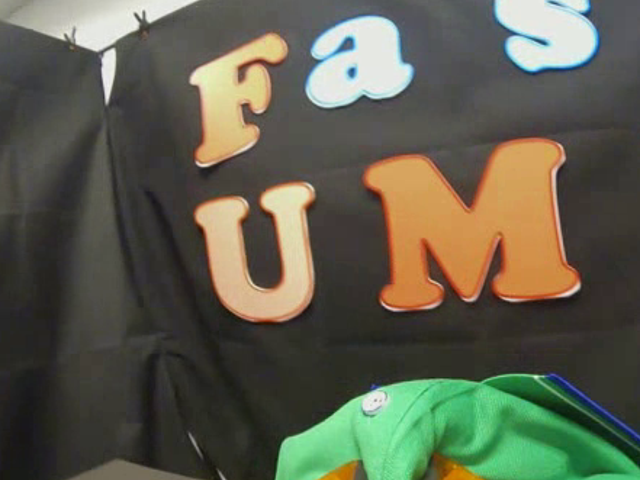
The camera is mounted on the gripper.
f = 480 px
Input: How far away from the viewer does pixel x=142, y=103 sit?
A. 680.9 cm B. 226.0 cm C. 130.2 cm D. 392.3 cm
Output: C
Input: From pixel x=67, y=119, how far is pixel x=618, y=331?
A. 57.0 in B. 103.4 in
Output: A
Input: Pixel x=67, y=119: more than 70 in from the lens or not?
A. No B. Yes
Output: A
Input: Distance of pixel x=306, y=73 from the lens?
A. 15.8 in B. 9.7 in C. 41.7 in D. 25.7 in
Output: C
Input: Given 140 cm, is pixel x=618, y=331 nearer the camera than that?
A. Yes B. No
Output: A
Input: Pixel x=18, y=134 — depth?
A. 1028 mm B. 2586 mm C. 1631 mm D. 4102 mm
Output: A
